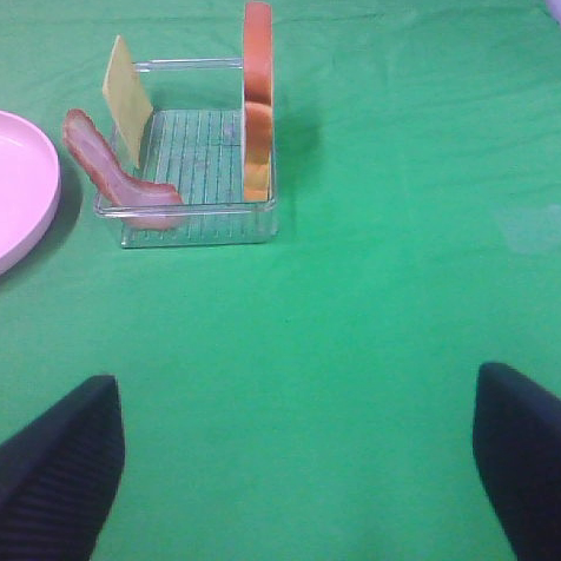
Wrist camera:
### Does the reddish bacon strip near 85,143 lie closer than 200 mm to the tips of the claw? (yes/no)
no

